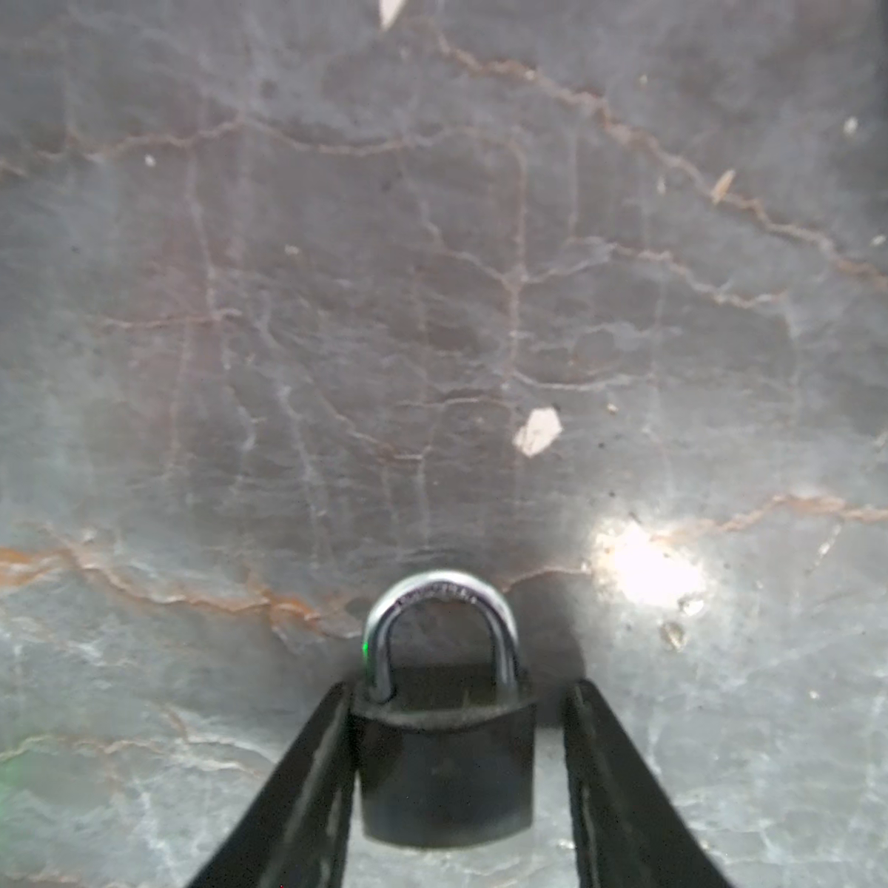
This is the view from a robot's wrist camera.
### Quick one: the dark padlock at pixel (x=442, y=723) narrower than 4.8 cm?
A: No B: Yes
B

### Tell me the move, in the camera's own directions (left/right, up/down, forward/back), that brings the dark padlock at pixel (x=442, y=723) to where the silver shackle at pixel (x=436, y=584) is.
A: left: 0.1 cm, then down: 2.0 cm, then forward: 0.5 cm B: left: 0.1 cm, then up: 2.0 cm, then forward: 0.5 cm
B

